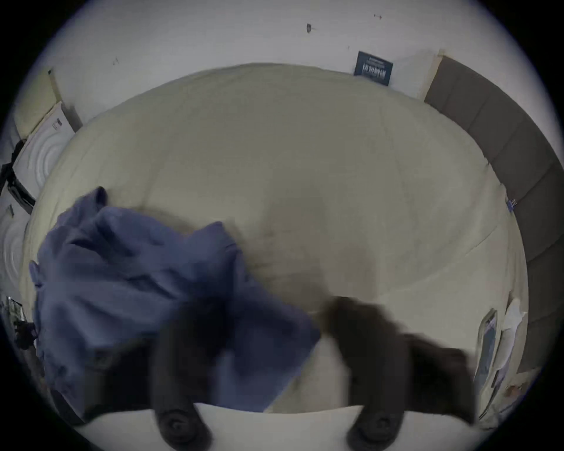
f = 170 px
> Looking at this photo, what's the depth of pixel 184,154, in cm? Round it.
Approximately 16 centimetres
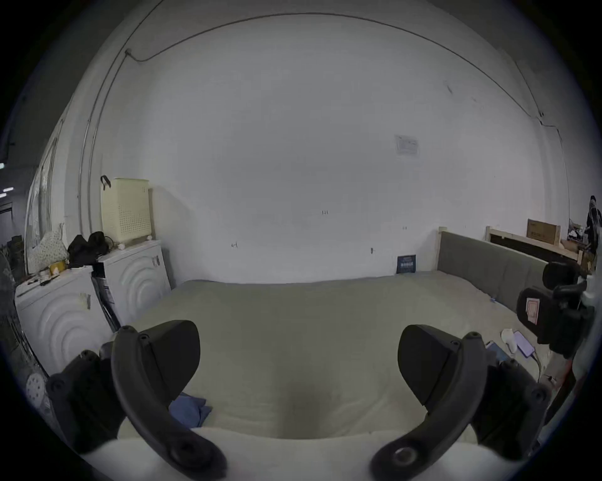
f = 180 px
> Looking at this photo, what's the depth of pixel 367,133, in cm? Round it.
Approximately 105 centimetres
